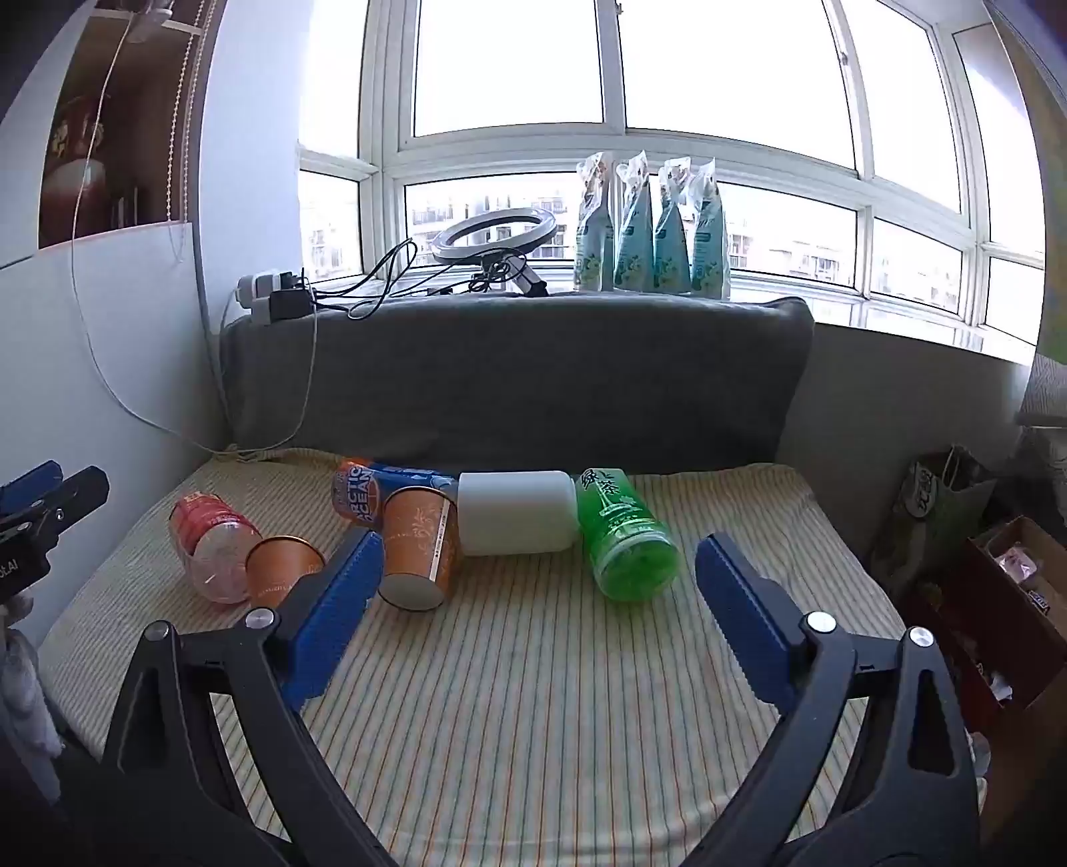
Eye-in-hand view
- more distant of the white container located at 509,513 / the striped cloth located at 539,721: the white container
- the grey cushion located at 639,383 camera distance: 469mm
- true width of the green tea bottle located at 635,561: 56mm
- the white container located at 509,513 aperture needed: 96mm
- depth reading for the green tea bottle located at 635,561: 276mm
